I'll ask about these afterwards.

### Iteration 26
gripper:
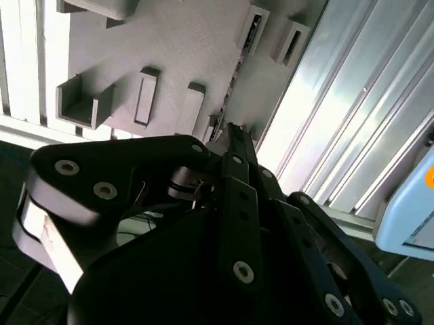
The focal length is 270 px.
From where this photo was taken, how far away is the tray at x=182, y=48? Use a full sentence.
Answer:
The photo places the tray at x=182, y=48 at a depth of 0.248 m.
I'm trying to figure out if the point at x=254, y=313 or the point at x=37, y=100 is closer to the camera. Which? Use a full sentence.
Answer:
For the point at x=254, y=313 versus the point at x=37, y=100, closer to the camera is the point at x=254, y=313.

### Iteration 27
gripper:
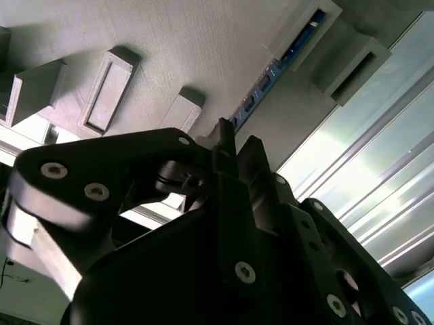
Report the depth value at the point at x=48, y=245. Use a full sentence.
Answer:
The camera is separated from the point at x=48, y=245 by 0.069 m.

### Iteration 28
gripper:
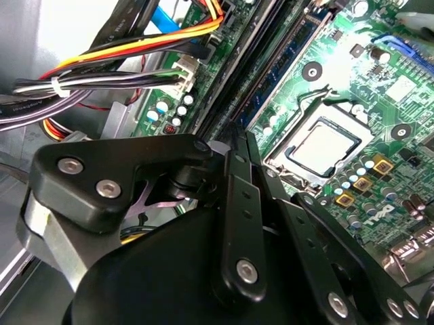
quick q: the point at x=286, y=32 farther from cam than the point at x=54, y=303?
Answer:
no
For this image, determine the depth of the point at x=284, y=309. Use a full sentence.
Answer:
The camera's distance to the point at x=284, y=309 comes out to 0.069 m.
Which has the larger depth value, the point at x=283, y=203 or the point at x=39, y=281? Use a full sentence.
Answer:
Checking the point at x=283, y=203 against the point at x=39, y=281, the farther from the camera turns out to be the point at x=39, y=281.
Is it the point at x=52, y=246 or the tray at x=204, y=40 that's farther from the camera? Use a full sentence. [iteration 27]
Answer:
Between the point at x=52, y=246 and the tray at x=204, y=40, the greater distance from the camera belongs to the tray at x=204, y=40.
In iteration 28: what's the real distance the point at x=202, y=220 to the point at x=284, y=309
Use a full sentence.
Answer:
The segment joining the point at x=202, y=220 and the point at x=284, y=309 has a length of 0.034 m.
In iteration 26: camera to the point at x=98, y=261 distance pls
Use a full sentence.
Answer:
Along the camera's viewing axis, the point at x=98, y=261 is 0.062 m out.
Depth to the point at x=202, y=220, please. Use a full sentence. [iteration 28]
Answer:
Looking through the camera, the point at x=202, y=220 is about 0.086 m away.
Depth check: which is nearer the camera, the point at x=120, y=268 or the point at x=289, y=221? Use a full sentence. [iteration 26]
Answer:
In the comparison between the point at x=120, y=268 and the point at x=289, y=221, the closer to the camera is the point at x=120, y=268.
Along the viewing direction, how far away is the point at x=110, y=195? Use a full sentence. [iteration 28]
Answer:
The point at x=110, y=195 has a depth from the camera of 0.073 m.
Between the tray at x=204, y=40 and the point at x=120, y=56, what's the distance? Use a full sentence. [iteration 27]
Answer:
From the tray at x=204, y=40 to the point at x=120, y=56 it is 0.050 m.
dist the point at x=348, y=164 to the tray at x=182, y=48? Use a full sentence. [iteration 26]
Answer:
Going straight from the point at x=348, y=164 to the tray at x=182, y=48 covers 0.225 m.
